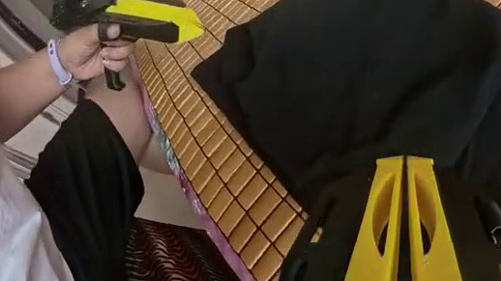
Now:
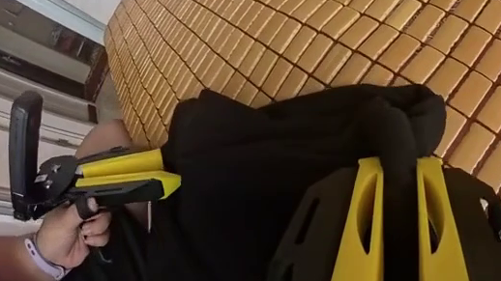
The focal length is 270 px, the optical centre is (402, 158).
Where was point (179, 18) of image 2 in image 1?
[211, 4]
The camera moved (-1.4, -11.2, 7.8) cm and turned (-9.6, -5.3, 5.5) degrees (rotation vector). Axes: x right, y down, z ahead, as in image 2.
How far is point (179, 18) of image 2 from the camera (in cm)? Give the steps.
Same point in image 1: (211, 4)
Lens distortion: too large to triangulate
Estimated depth ≈ 32.2 cm
